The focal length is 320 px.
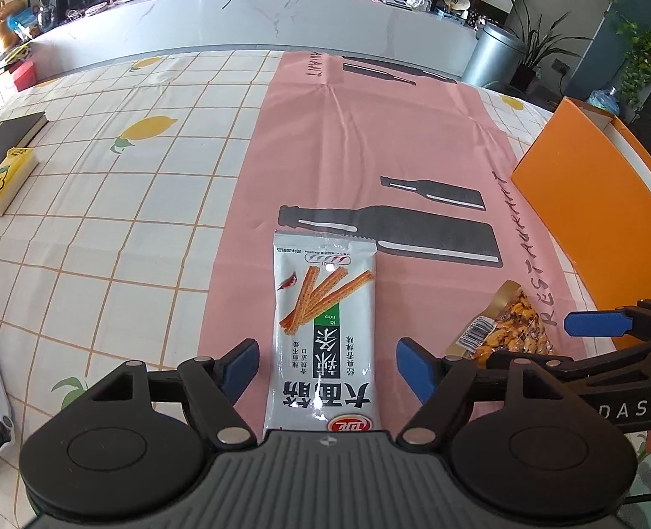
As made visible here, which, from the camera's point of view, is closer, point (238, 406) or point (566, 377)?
point (566, 377)

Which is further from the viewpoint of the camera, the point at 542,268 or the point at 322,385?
the point at 542,268

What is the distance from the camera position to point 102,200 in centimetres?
19.7

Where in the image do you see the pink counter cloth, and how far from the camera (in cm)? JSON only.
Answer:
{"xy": [369, 148], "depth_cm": 26.3}

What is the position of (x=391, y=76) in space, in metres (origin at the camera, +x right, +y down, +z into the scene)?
(0.086, -0.247, 0.356)

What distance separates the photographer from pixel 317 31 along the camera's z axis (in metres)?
1.218

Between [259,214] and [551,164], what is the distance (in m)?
0.268

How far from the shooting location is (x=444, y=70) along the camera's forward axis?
1.404 m

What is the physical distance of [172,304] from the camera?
6.61 inches

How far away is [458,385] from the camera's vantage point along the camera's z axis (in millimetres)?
79

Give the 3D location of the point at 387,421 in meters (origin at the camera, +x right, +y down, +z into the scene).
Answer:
(0.033, 0.084, 0.152)

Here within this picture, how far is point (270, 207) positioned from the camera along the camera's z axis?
214 millimetres

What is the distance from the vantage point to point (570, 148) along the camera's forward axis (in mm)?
207

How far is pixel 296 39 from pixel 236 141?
141.2 cm

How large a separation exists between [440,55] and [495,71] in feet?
1.020

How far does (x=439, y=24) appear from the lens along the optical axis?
1.170m

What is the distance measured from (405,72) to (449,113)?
0.103m

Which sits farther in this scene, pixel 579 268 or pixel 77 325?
pixel 579 268

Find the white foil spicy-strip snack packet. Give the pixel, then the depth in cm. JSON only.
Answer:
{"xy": [324, 334], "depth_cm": 15.9}
